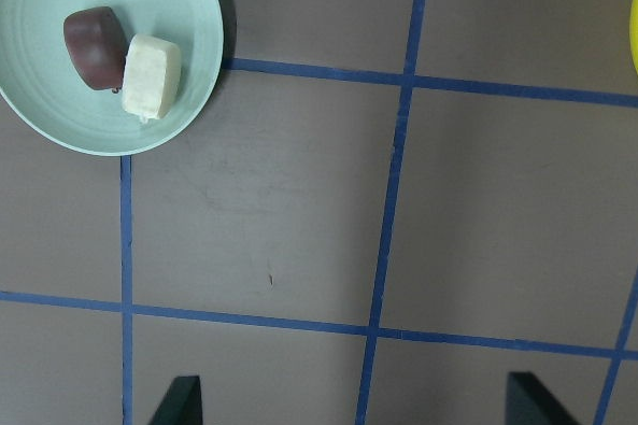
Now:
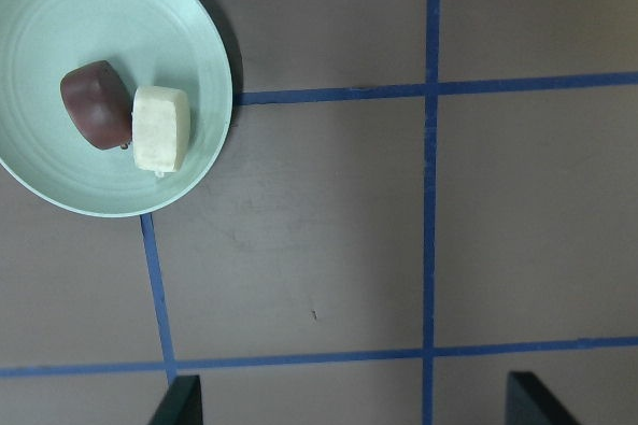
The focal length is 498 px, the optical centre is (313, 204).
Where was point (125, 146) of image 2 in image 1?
[116, 90]
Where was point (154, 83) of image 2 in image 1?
[151, 34]
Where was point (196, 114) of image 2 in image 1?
[187, 71]
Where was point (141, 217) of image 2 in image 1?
[121, 160]
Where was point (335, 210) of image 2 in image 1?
[303, 181]
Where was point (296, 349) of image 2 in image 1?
[249, 310]
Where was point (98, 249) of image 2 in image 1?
[76, 185]
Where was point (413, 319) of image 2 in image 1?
[363, 297]
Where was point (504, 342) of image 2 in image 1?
[445, 332]
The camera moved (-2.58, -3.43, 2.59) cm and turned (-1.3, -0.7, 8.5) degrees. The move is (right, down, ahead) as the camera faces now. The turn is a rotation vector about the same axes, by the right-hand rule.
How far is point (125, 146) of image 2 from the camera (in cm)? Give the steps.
Same point in image 1: (116, 90)
Lens distortion: small
Without the rotation = (116, 90) rotated by (1.3, 0.7, -8.5) degrees = (107, 109)
Shift in y = 109 - 146 = -37 px
Pixels from centre = 109 - 204 = -95 px
Depth = (focal length * move down - pixels from centre * move ahead) / shift = (498 * (-3.43) - (-95) * 2.59) / (-37) = (-1708.14 - (-246.05)) / (-37) = -1462.09 / (-37) = 39.5 cm
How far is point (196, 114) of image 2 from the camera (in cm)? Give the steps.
Same point in image 1: (187, 71)
Lens distortion: small
Without the rotation = (187, 71) rotated by (1.3, 0.7, -8.5) degrees = (174, 79)
Shift in y = 79 - 114 = -35 px
Pixels from centre = 79 - 204 = -125 px
Depth = (focal length * move down - pixels from centre * move ahead) / shift = (498 * (-3.43) - (-125) * 2.59) / (-35) = (-1708.14 - (-323.75)) / (-35) = -1384.39 / (-35) = 39.6 cm
